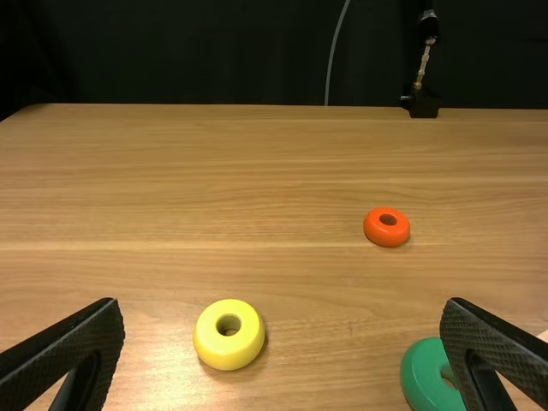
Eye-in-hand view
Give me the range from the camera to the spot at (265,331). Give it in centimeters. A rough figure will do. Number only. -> 25
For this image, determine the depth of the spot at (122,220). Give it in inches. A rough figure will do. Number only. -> 13
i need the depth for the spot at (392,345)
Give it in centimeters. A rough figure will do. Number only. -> 24
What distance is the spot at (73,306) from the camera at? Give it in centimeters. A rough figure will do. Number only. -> 26
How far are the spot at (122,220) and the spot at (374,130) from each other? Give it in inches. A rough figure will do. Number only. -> 15
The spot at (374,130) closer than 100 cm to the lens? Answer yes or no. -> yes
